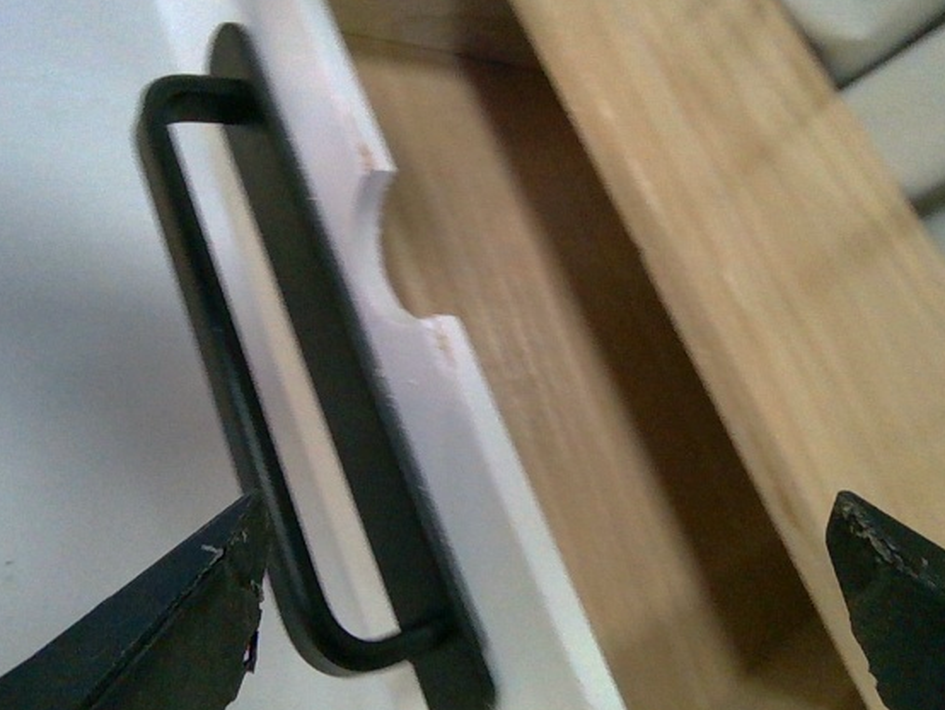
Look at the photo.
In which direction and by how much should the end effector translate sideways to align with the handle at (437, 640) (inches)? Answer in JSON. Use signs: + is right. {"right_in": -0.7}
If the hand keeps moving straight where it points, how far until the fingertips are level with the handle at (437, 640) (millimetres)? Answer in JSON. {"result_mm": 24}
